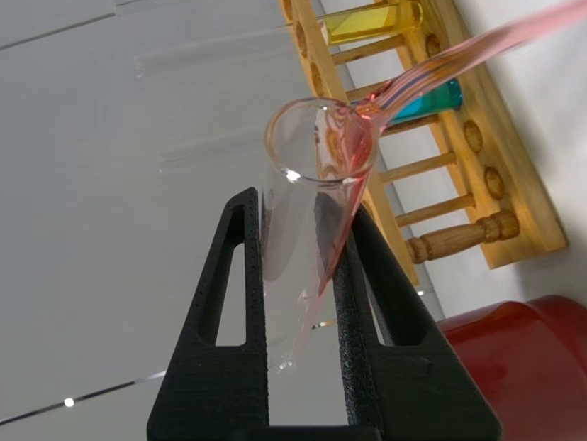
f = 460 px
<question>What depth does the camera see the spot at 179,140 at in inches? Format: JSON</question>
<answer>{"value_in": 18.7}</answer>
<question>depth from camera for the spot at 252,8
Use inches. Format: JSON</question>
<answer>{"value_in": 20.3}</answer>
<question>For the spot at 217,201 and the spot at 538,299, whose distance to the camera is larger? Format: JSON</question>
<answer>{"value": "spot at 217,201"}</answer>
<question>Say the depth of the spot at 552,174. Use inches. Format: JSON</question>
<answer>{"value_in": 9.3}</answer>
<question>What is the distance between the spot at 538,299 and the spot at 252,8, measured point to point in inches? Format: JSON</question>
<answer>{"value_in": 16.5}</answer>
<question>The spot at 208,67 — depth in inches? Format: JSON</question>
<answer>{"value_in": 19.5}</answer>
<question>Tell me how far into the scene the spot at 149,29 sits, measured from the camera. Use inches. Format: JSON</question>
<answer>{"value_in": 19.8}</answer>
